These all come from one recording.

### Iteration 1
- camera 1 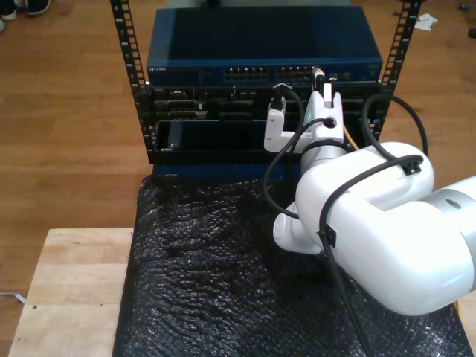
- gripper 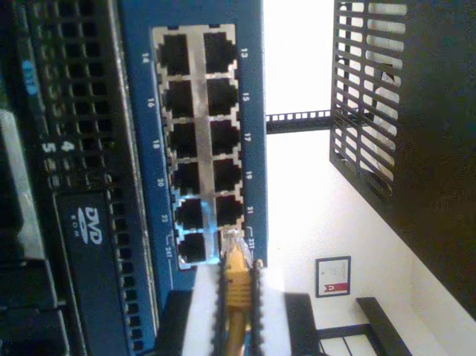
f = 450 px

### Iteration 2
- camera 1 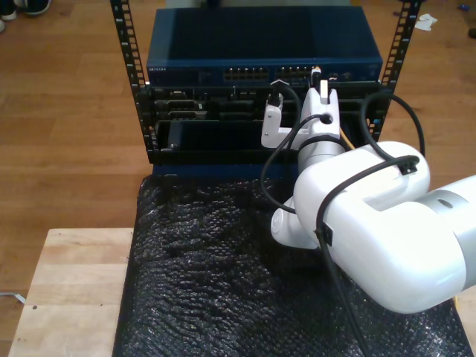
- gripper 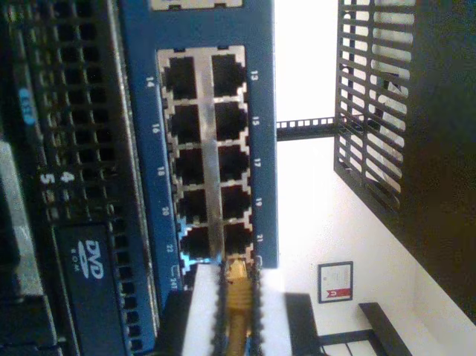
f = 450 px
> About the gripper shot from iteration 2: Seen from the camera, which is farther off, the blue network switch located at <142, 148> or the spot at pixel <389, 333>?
spot at pixel <389, 333>
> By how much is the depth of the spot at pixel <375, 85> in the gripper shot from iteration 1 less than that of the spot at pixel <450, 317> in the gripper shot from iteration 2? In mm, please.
3407
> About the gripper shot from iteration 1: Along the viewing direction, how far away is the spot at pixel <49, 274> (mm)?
153
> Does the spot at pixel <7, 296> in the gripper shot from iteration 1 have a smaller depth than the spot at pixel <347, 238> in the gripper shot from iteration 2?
Yes.
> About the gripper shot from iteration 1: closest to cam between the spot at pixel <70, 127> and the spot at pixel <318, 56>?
spot at pixel <70, 127>
